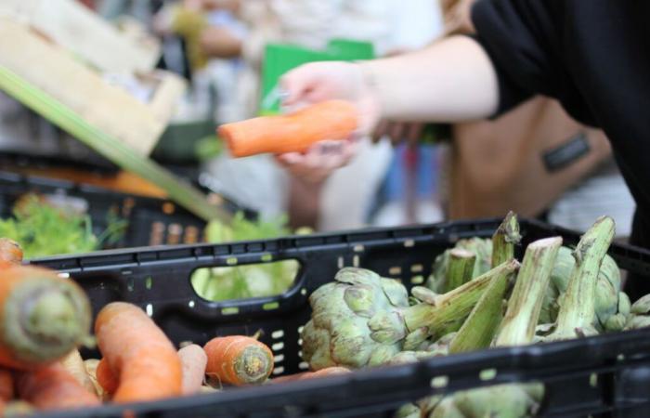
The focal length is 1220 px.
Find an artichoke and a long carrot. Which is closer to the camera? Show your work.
Artichoke: at (380, 317), depth ≈ 113.6 cm
Long carrot: at (292, 130), depth ≈ 125.5 cm
Comparison: 113.6 < 125.5
Answer: artichoke
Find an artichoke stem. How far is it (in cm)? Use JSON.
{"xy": [584, 280], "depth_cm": 109.2}
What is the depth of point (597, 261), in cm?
110.0
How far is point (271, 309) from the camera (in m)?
1.262
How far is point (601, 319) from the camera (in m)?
1.107
